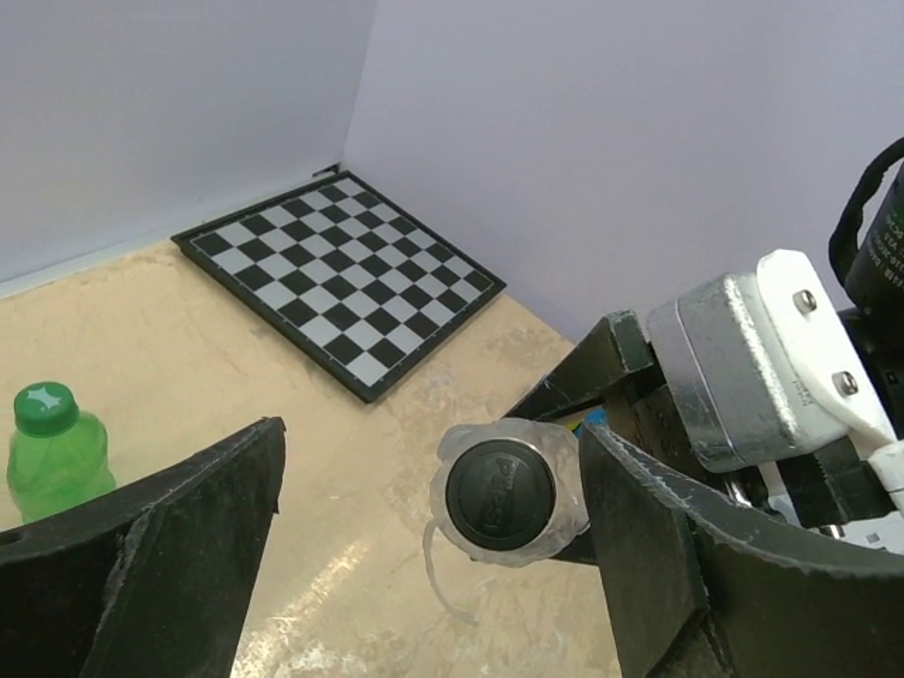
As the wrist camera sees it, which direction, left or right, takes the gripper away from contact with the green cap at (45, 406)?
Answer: Right
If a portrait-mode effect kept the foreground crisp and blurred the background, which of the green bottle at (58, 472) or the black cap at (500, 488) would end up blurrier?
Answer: The green bottle
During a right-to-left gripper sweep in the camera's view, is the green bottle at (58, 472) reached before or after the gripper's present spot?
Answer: After
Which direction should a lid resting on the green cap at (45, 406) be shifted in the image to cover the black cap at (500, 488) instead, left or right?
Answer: Right
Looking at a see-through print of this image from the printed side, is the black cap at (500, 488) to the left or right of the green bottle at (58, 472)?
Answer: Right
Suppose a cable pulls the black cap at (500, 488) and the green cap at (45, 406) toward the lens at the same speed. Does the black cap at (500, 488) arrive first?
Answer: Yes
